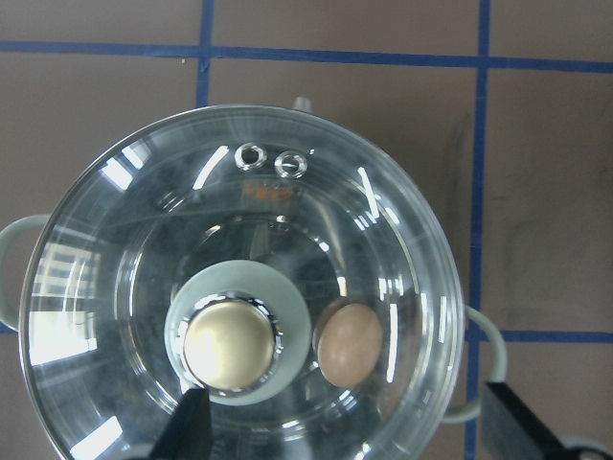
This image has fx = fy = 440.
Could you check if the knob at (230,345) is closer to the camera than 9 cm?
(A) No (B) Yes
A
Of the point at (513,429) and the point at (101,420), which sits deeper in the scene?
(A) the point at (513,429) (B) the point at (101,420)
B
between the point at (128,225) and the point at (533,302) which is further from camera
(A) the point at (128,225) (B) the point at (533,302)
B
